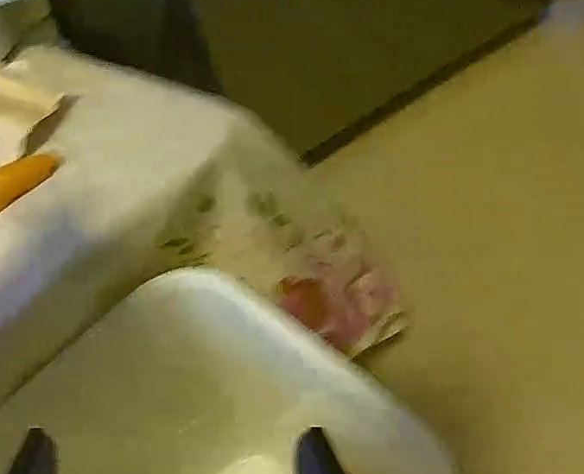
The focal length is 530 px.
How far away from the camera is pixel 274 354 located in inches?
11.78

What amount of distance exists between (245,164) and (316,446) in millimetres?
245

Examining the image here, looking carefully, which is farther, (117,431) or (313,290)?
(313,290)

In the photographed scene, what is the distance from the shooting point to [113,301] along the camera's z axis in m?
0.298

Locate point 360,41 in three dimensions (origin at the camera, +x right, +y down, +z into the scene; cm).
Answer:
(9.6, -25.0, 65.2)

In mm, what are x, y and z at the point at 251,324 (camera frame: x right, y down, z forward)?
(-22, 49, 296)

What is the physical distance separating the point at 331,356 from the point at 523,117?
67.8 centimetres

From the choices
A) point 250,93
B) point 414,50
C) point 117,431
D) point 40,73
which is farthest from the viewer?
point 414,50

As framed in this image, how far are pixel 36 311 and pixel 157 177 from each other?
10.3 centimetres

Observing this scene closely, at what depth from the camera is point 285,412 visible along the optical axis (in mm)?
356

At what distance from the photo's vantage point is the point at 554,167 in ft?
2.313

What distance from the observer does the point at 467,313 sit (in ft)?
1.868

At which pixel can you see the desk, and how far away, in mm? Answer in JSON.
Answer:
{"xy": [128, 161], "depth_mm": 316}

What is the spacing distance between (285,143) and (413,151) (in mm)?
202

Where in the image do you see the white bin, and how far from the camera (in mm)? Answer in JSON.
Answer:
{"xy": [361, 386], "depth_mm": 251}

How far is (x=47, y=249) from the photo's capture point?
274mm

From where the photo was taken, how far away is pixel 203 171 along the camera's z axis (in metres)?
0.310

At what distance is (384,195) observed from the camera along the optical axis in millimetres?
699

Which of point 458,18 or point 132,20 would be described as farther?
point 458,18
